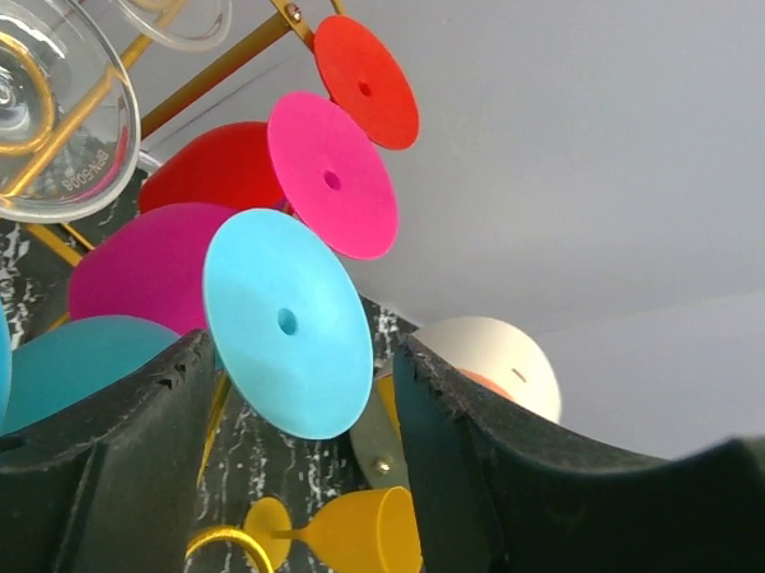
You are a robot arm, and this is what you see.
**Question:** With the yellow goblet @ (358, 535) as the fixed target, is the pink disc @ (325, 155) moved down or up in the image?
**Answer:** down

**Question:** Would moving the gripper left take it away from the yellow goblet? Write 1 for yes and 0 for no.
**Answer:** 1

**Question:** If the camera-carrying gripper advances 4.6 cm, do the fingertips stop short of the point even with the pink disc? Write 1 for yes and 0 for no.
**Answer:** 1

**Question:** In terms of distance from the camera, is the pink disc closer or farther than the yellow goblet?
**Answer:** closer

